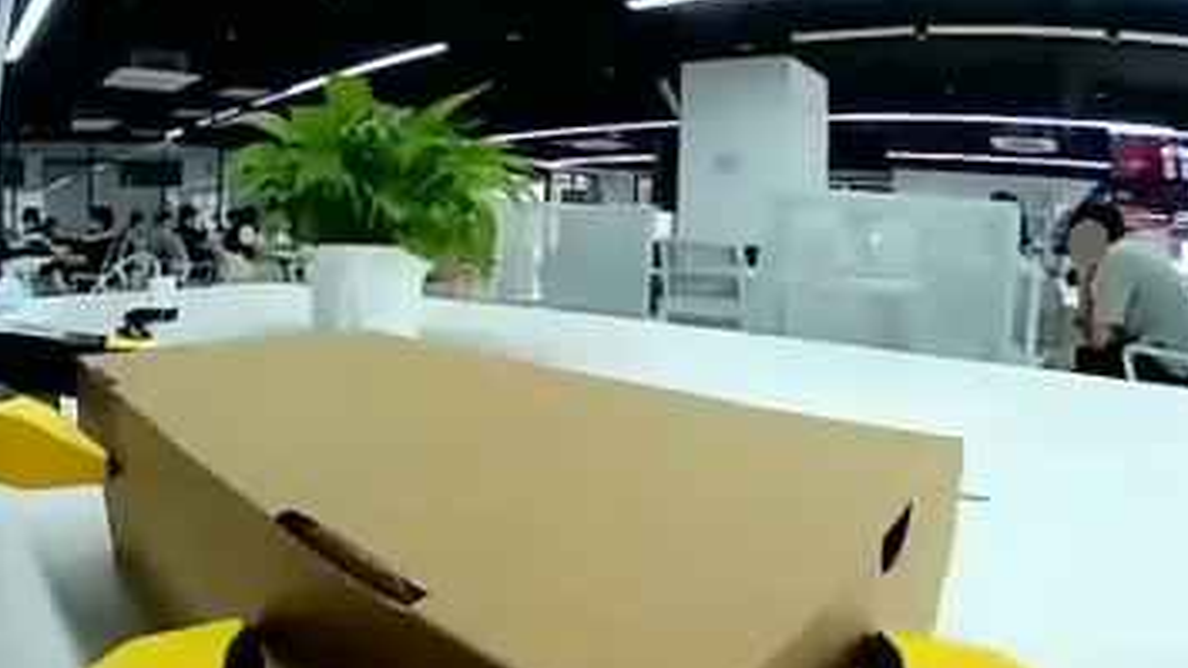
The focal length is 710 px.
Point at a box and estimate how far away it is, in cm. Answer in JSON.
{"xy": [565, 609], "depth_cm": 9.1}
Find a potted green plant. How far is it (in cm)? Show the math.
Location: (370, 182)
Edges: (301, 240), (482, 138)
Span in pixels = sqrt((482 - 301)**2 + (240 - 138)**2) = 208 px
True span ~ 24.9 cm
Depth = focal length * true span / span in pixels = 710 * 24.9 / 208 = 85.0 cm
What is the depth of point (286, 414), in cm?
18.4
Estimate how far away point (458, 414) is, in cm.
18.9
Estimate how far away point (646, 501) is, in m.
0.128
